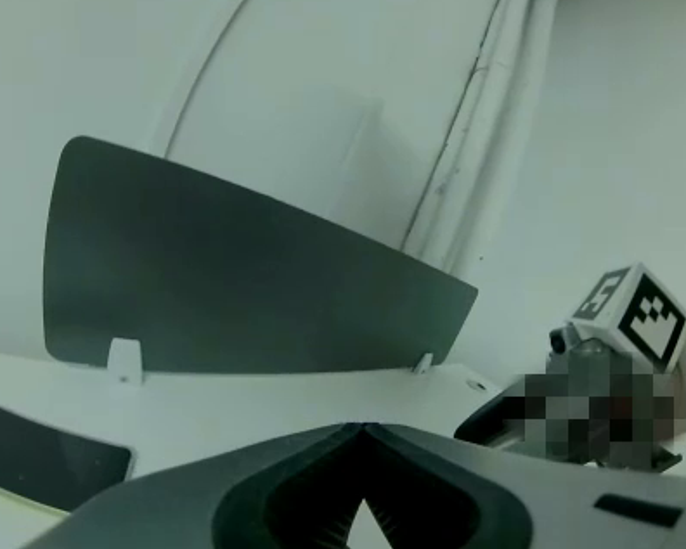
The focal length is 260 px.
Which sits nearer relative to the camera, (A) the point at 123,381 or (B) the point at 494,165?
(A) the point at 123,381

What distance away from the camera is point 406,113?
52.1cm

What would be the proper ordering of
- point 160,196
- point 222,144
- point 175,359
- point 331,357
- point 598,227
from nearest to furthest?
point 160,196 < point 175,359 < point 222,144 < point 331,357 < point 598,227

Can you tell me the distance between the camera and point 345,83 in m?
0.43

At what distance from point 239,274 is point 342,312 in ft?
0.59

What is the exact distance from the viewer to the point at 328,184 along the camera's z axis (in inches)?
18.88

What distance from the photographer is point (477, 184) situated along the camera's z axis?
723mm

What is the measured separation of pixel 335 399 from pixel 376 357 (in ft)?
0.51

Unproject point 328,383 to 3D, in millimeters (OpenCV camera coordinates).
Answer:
(-27, 188, 426)

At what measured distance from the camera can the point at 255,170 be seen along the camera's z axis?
0.40m

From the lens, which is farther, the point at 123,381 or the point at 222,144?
the point at 222,144

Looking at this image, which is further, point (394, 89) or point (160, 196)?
point (394, 89)

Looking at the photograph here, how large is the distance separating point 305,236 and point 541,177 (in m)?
0.82

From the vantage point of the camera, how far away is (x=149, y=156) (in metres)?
0.22

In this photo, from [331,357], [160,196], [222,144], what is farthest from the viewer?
[331,357]

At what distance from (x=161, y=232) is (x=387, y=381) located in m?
0.47

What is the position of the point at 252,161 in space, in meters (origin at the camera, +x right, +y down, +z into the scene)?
(-0.143, -0.178, 0.391)

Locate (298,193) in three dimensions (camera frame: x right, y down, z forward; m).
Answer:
(-0.078, -0.144, 0.453)

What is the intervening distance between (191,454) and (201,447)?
14mm

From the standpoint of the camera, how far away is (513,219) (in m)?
0.73

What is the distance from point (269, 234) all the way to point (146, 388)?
0.24m

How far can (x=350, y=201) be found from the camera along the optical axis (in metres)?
0.52

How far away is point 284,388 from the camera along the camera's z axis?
37.0 cm
